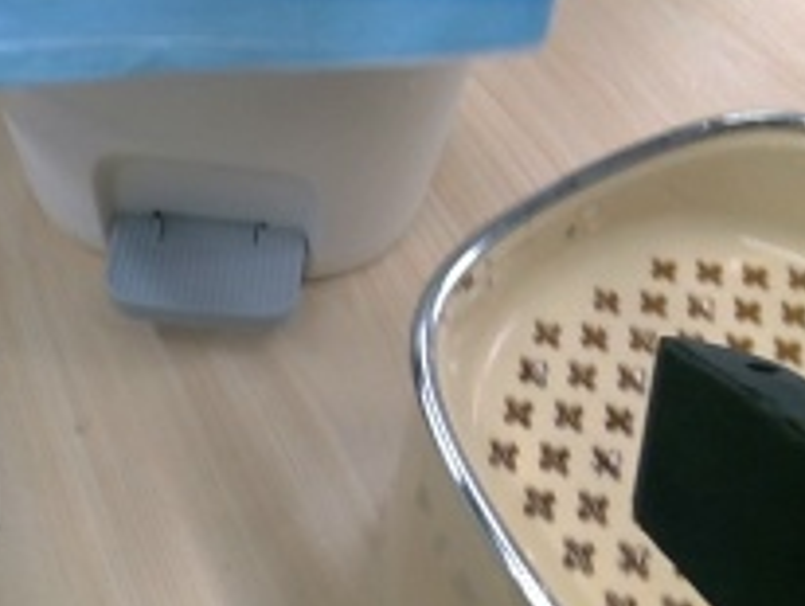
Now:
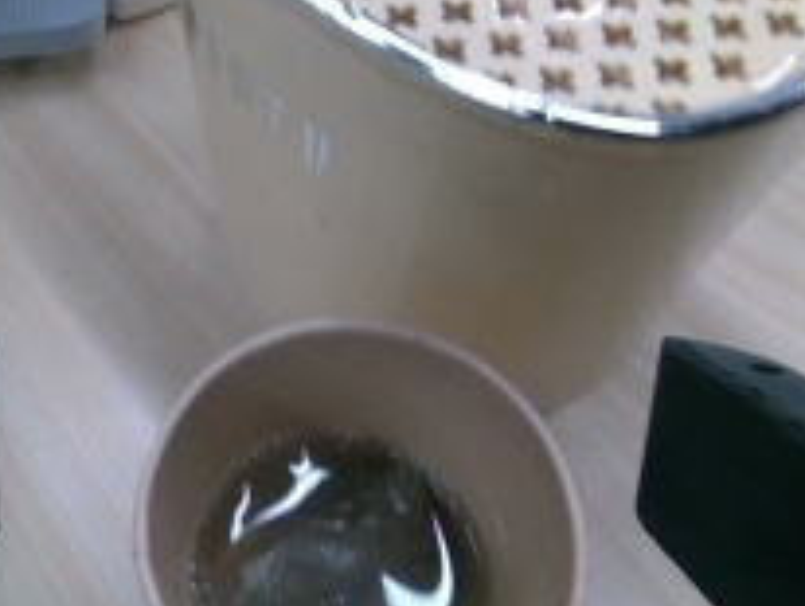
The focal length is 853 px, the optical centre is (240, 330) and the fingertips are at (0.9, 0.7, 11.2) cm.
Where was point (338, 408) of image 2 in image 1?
out of view
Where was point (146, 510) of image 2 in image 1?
out of view
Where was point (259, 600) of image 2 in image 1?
out of view
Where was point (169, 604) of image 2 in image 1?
out of view
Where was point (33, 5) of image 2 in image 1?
[233, 282]
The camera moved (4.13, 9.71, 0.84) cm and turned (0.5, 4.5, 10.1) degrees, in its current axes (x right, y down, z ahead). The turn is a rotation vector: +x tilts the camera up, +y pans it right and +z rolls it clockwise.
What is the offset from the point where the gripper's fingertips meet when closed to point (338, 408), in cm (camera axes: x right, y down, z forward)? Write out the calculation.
Same point in image 1: out of view, so can't triangulate
Depth by eye ≈ 18.0 cm
Right of the camera = (x - centre x) · depth / focal length = (338 - 240) · 18.0 / 853 = 2.1 cm
Down from the camera = (y - centre y) · depth / focal length = (408 - 330) · 18.0 / 853 = 1.6 cm
From the fingertips = (right, down, depth) - fingertips = (2.1, 1.6, 18.0) - (0.9, 0.7, 11.2) = (1.2, 0.9, 6.8) cm
If I closed now, would that point be between the fingertips? no
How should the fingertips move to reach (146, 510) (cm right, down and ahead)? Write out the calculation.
Same point in image 1: out of view, so can't triangulate
Depth by eye ≈ 14.2 cm
Right of the camera = (x - centre x) · depth / focal length = (146 - 240) · 14.2 / 853 = -1.6 cm
Down from the camera = (y - centre y) · depth / focal length = (510 - 330) · 14.2 / 853 = 3.0 cm
From the fingertips = (right, down, depth) - fingertips = (-1.6, 3.0, 14.2) - (0.9, 0.7, 11.2) = (-2.5, 2.3, 3.0) cm
If I closed now, would that point be between the fingertips? no
